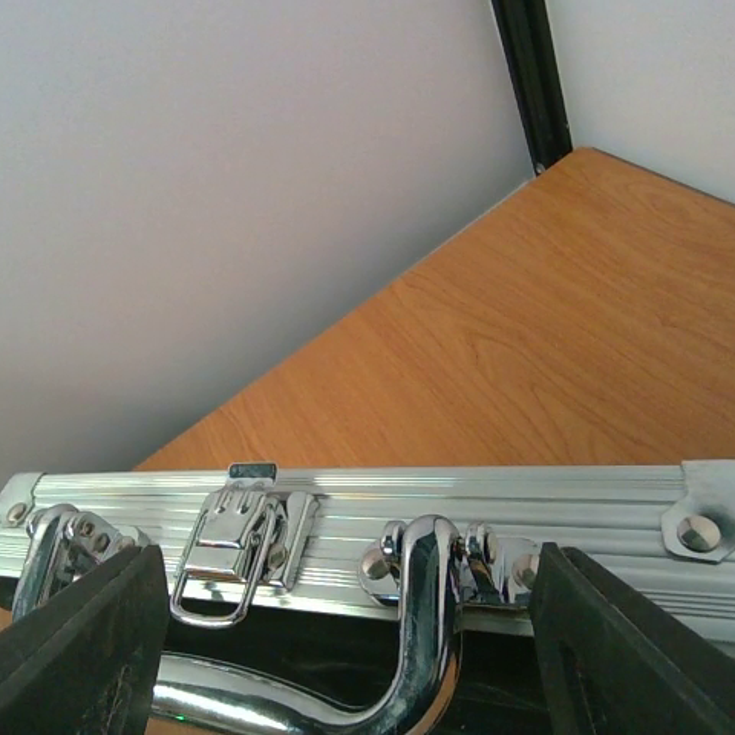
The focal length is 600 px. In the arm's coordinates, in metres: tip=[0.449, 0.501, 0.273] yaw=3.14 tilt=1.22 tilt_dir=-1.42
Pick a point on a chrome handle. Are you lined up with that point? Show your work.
Chrome handle: pixel (427, 643)
Going straight down, the gripper lands at: (391, 619)
Offset right in the picture: about 0.009 m
Offset up in the picture: about -0.008 m
Picture right, in the arm's axes = (cos(yaw), sin(yaw)) = (cos(3.14), sin(3.14)) = (-1.000, 0.002)
Picture up, in the arm's axes = (-sin(yaw), cos(yaw)) = (-0.002, -1.000)
Move = offset right * picture right + offset up * picture up = 0.009 * (-1.000, 0.002) + (-0.008) * (-0.002, -1.000) = (-0.009, 0.008) m
Target = tip + move = (0.449, 0.501) + (-0.009, 0.008) = (0.440, 0.509) m
Length of the move = sqrt((-0.009)^2 + 0.008^2) = 0.012 m
Lined up (within 0.02 m)? 0.012 < 0.02, so yes
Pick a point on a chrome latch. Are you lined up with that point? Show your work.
Chrome latch: pixel (235, 559)
Going straight down, the gripper lands at: (391, 619)
Offset right in the picture: about -0.033 m
Offset up in the picture: about 0.015 m
Picture right, in the arm's axes = (cos(yaw), sin(yaw)) = (cos(3.14), sin(3.14)) = (-1.000, 0.002)
Picture up, in the arm's axes = (-sin(yaw), cos(yaw)) = (-0.002, -1.000)
Move = offset right * picture right + offset up * picture up = -0.033 * (-1.000, 0.002) + 0.015 * (-0.002, -1.000) = (0.033, -0.015) m
Target = tip + move = (0.449, 0.501) + (0.033, -0.015) = (0.482, 0.486) m
Length of the move = sqrt(0.033^2 + (-0.015)^2) = 0.036 m
Lined up (within 0.02 m)? 0.036 >= 0.02, so no
